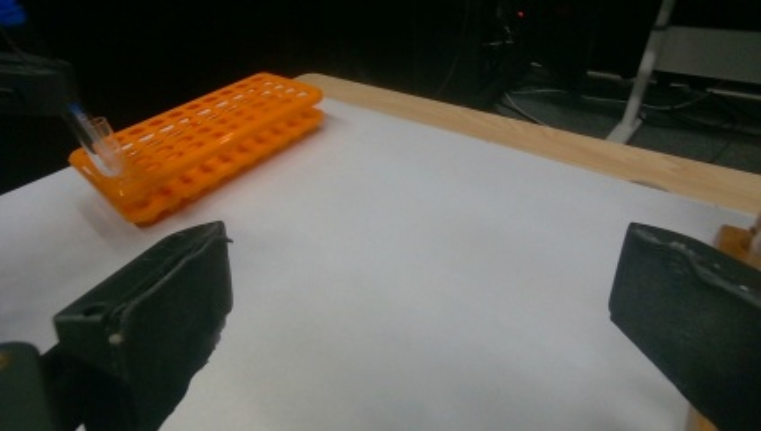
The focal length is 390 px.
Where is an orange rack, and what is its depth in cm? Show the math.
Position in the image: (219, 133)
Opposite edges: (101, 192), (320, 96)
Size in pixels = √((320 − 101)² + (192 − 96)²) = 239 px
Actual size ≈ 23.3 cm
Depth = focal length × actual size / size in pixels = 390 × 23.3 / 239 = 38.0 cm
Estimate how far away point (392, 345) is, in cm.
24.5
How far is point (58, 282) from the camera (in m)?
0.32
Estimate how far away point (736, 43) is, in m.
1.21
